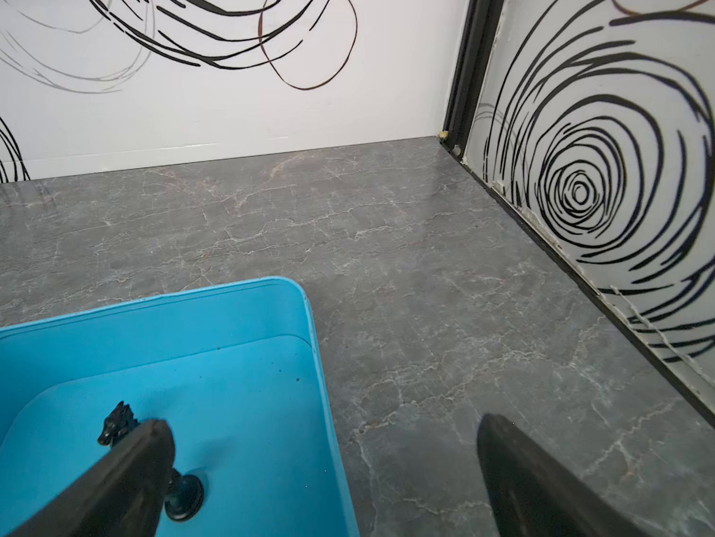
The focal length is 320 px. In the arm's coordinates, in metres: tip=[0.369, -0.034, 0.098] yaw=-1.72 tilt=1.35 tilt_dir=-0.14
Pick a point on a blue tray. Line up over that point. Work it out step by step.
Blue tray: at (208, 357)
Where the gripper would land: (328, 518)
Error right in the picture ≈ -0.078 m
Error up in the picture ≈ 0.081 m
Picture right, in the arm's axes = (cos(yaw), sin(yaw)) = (cos(-1.72), sin(-1.72)) = (-0.149, -0.989)
Picture up, in the arm's axes = (-sin(yaw), cos(yaw)) = (0.989, -0.149)
Move = error right × picture right + error up × picture up = -0.078 × (-0.149, -0.989) + 0.081 × (0.989, -0.149) = (0.092, 0.065) m
Goal = tip + move = (0.369, -0.034) + (0.092, 0.065) = (0.461, 0.031) m
Distance to move = √(0.092² + 0.065²) = 0.113 m
Lined up already (within 0.02 m)? 0.113 ≥ 0.02, so no
